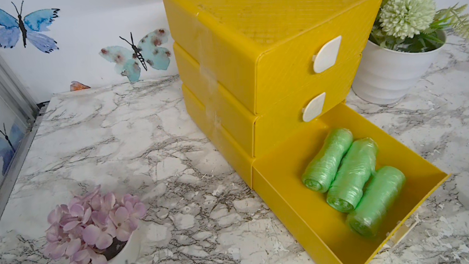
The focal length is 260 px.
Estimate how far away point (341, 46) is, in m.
0.298
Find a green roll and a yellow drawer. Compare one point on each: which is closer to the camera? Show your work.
Green roll: pixel (322, 168), depth ≈ 36.7 cm
Yellow drawer: pixel (255, 15), depth ≈ 27.7 cm
Compare the depths: 27.7 < 36.7
Closer to the camera: yellow drawer
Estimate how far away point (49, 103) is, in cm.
57.2
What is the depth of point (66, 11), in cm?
47.4
